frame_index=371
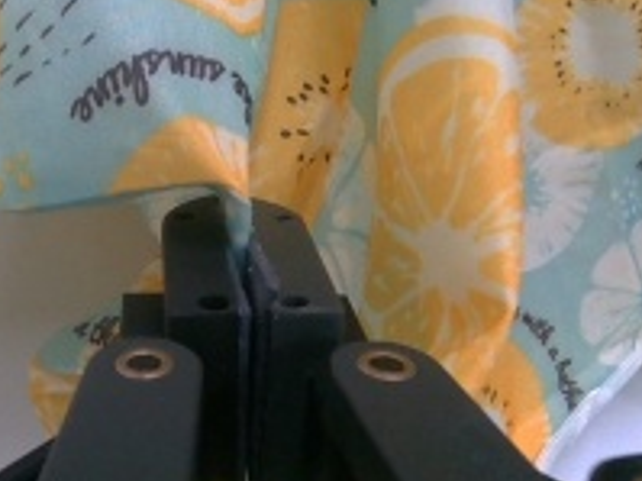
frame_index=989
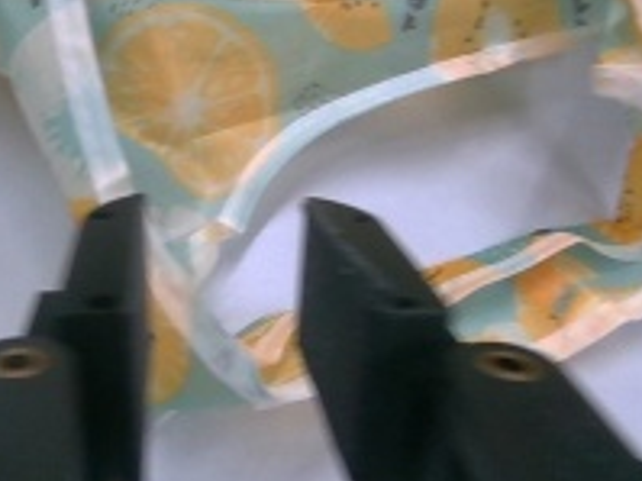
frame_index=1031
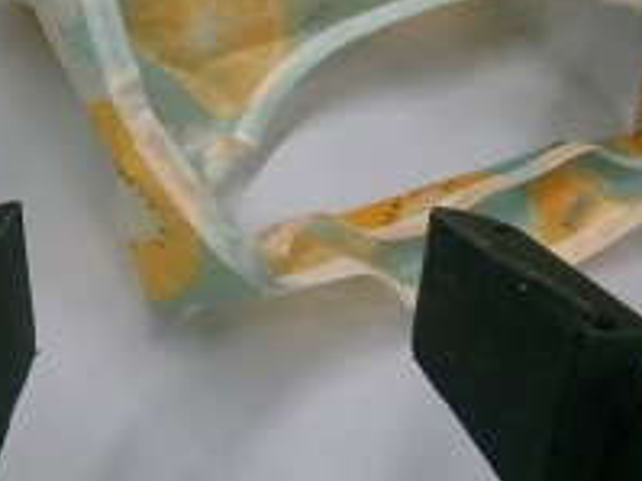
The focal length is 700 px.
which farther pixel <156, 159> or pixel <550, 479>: Pixel <156, 159>
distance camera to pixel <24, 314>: 0.10 m
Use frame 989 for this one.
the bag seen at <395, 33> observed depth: 0.20 m
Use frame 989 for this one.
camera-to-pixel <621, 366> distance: 0.21 m
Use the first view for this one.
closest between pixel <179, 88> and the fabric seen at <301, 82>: Pixel <179, 88>
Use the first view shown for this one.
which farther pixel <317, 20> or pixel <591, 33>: Pixel <591, 33>
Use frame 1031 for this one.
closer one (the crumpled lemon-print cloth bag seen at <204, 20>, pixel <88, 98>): Pixel <88, 98>
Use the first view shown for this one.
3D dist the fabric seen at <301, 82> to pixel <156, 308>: 0.07 m
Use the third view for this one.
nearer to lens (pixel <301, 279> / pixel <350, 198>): Pixel <301, 279>
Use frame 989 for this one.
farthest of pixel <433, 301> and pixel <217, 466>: Pixel <217, 466>
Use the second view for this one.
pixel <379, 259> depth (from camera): 0.10 m
